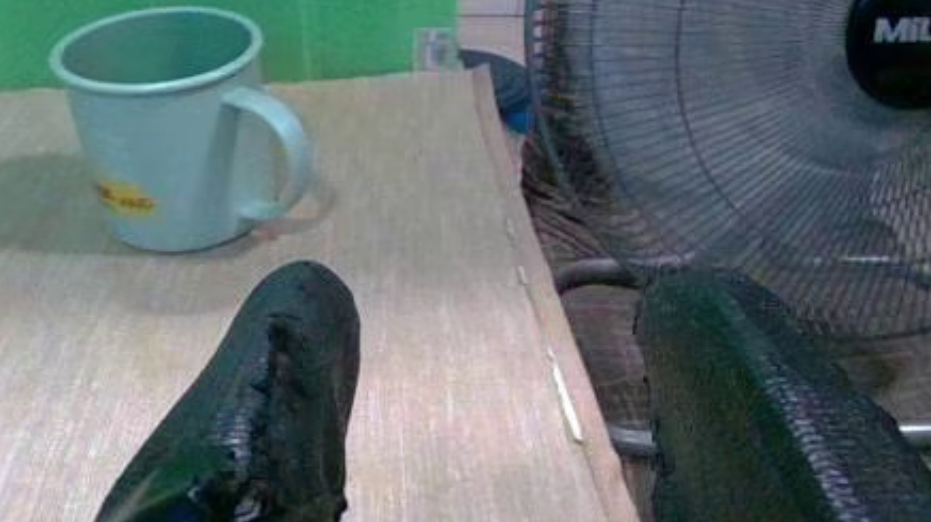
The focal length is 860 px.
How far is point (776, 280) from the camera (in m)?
0.580
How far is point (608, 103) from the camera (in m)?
0.530
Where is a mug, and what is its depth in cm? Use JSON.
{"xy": [180, 126], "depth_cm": 32.1}
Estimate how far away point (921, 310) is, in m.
0.603
